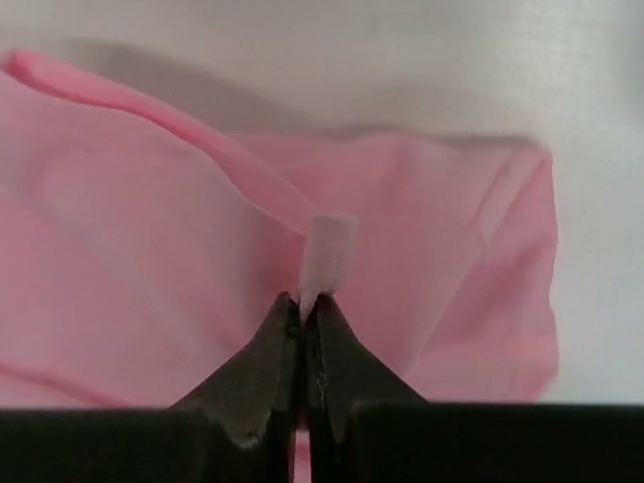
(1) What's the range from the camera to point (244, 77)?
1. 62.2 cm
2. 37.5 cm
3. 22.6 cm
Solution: 3
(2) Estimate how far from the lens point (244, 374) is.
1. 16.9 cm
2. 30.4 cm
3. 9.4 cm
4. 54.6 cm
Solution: 3
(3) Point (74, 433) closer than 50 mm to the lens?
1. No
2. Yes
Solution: 2
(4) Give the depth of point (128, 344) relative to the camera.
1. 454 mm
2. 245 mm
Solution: 2
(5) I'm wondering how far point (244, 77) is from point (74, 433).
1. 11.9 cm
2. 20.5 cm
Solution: 2
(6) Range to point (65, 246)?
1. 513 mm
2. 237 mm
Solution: 2
